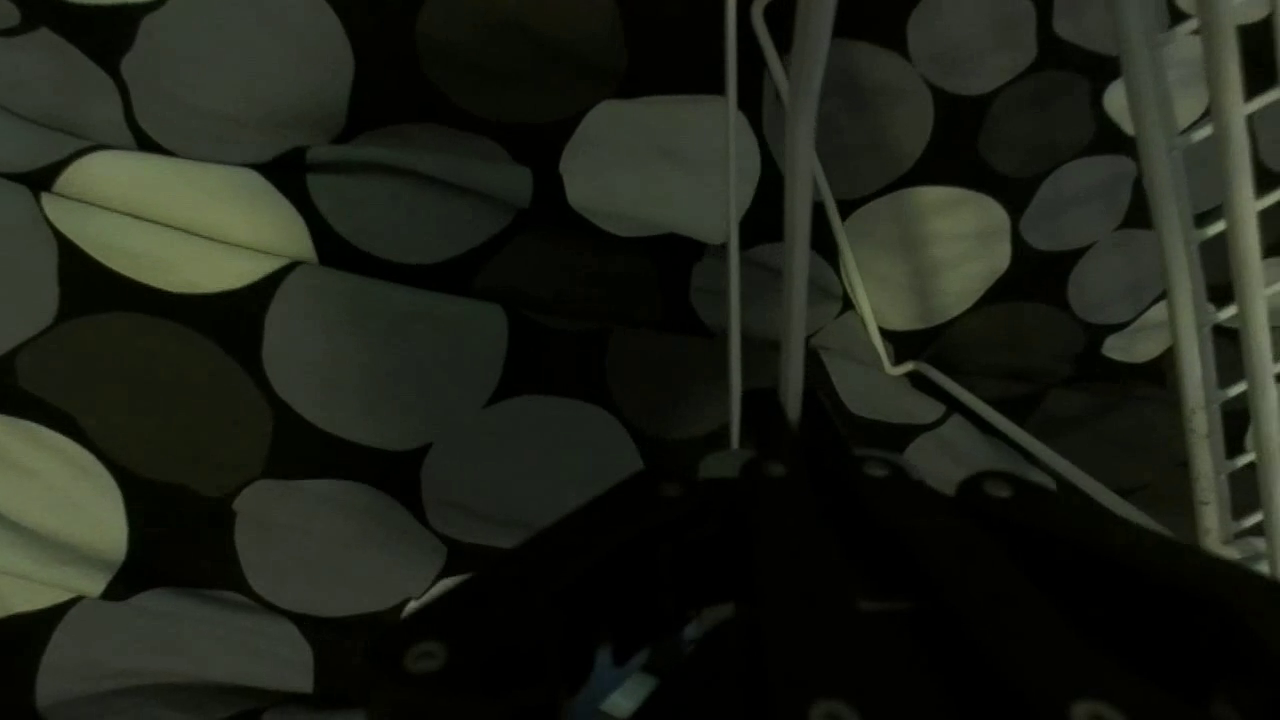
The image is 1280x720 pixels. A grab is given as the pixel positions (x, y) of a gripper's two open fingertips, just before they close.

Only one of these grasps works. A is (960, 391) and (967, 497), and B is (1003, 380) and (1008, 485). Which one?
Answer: B

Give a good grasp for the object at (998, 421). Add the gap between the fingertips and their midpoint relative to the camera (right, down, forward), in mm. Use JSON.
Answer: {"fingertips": [[980, 452], [1028, 412]], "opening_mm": 30, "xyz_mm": [169, 33, 347]}

